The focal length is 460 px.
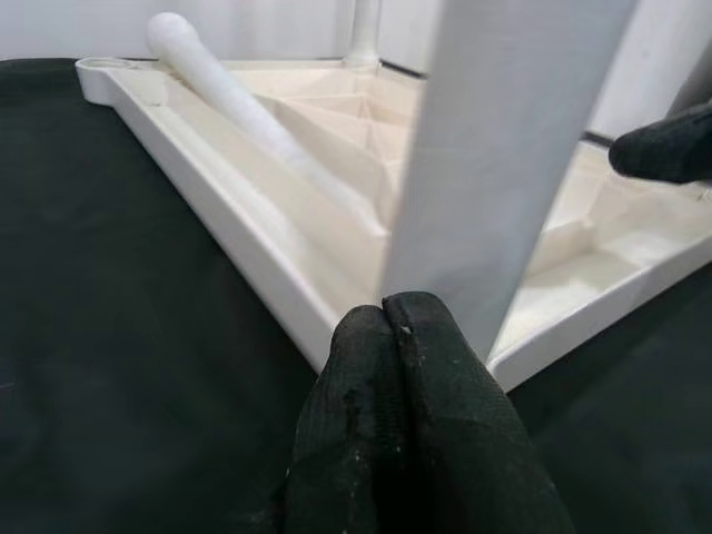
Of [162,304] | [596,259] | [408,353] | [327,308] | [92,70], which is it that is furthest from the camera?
[92,70]

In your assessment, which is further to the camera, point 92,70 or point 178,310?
point 92,70

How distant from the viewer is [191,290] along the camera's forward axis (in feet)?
0.689

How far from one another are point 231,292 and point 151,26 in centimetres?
27.2

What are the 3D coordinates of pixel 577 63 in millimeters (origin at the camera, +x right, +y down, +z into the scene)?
(41, -37, 84)

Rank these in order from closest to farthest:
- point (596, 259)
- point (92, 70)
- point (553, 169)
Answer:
point (553, 169)
point (596, 259)
point (92, 70)

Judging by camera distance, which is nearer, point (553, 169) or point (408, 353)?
point (408, 353)

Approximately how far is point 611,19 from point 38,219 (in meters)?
0.276

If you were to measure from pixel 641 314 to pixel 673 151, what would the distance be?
0.343 ft

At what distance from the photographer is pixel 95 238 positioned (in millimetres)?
239

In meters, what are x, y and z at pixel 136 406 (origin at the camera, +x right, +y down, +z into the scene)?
(-0.077, 0.049, 0.158)

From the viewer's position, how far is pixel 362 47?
0.507m

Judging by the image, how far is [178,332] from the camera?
18.9 cm

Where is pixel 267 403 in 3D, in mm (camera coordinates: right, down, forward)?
(-33, 50, 164)

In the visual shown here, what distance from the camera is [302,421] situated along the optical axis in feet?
0.215

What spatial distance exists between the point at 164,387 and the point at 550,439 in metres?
0.143

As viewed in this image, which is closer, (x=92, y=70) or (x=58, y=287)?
(x=58, y=287)

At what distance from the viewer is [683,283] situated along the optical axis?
267mm

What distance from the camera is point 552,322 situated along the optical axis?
0.571ft

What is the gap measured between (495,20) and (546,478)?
7.2 cm

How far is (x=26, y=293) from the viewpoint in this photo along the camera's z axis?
7.87 inches

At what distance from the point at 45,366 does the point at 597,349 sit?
0.230 metres

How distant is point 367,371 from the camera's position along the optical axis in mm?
67
